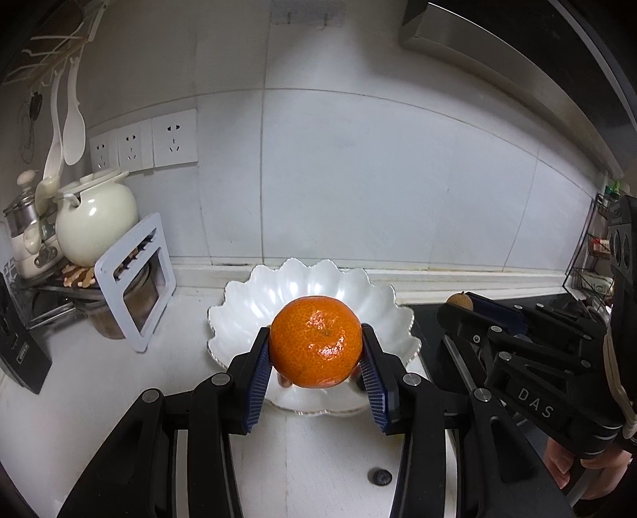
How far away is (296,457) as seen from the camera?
214mm

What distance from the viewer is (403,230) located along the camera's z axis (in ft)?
1.427

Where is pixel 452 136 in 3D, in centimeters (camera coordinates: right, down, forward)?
(24.0, -23.4, 33.3)

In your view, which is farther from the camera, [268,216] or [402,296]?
[402,296]

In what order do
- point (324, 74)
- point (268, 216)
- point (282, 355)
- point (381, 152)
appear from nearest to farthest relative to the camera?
point (282, 355) → point (324, 74) → point (381, 152) → point (268, 216)

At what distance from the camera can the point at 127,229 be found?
29.0 cm

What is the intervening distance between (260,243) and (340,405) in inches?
11.83

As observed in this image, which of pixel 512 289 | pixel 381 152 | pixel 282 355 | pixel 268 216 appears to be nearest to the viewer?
pixel 282 355

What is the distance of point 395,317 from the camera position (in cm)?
35.5

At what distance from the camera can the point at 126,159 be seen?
30.6 centimetres

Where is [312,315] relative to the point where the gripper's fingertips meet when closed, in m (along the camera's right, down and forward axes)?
(-0.001, -0.015, -0.027)

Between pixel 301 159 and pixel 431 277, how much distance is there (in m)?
0.350

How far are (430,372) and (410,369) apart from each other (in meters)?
0.033

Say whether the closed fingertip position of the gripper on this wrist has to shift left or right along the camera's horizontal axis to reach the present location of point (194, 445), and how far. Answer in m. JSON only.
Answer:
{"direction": "left", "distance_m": 0.030}

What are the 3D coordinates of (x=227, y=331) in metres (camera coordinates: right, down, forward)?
(-0.119, 0.084, 0.312)

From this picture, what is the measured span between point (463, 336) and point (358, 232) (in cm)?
32.7

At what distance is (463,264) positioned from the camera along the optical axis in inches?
19.23

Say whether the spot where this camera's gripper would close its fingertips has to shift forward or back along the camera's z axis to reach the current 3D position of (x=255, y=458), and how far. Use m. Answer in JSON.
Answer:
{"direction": "forward", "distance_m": 0.076}

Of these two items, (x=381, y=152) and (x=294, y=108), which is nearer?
(x=294, y=108)

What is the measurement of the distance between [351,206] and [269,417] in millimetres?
344

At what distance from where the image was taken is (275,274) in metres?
0.411

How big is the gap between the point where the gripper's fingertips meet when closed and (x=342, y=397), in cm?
19.3

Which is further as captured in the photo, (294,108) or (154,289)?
(154,289)

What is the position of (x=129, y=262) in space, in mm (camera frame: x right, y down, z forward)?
(-275, -11, 286)

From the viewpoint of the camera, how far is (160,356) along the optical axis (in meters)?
0.306

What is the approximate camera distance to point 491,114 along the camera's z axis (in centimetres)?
30.1

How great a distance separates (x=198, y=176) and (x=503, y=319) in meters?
0.436
